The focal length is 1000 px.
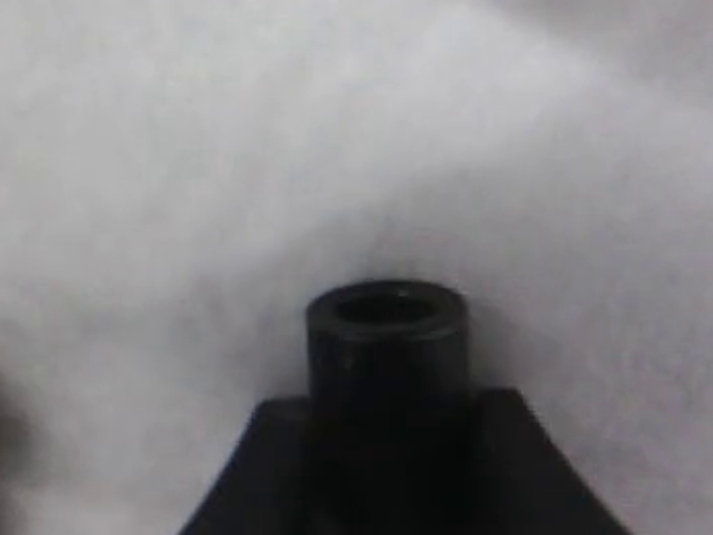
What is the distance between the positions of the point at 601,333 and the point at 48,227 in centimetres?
7.0

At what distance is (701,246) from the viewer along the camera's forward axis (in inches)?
4.96

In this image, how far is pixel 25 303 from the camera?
12.5cm

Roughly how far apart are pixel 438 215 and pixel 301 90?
0.02 metres

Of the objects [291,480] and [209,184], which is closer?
[291,480]

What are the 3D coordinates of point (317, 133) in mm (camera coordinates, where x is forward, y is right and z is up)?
(120, -5, 16)

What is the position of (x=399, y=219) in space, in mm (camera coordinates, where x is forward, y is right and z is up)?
(123, 5, 6)

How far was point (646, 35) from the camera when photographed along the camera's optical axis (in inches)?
4.66

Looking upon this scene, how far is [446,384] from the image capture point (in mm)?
105

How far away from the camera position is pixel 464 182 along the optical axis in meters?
0.12

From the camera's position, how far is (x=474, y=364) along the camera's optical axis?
0.13 meters

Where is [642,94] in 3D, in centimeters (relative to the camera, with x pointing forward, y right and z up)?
(12.0, 3.5, 2.1)

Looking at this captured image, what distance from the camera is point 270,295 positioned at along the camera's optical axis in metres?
0.13

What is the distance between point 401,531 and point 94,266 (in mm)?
49

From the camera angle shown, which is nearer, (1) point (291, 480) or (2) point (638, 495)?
(1) point (291, 480)

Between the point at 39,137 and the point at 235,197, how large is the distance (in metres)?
0.02

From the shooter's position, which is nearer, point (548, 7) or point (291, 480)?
point (291, 480)

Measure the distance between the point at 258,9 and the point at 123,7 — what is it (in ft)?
0.05

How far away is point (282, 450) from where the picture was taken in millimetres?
102

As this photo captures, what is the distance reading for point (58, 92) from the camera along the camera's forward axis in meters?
0.12

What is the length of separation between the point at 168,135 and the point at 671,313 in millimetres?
67
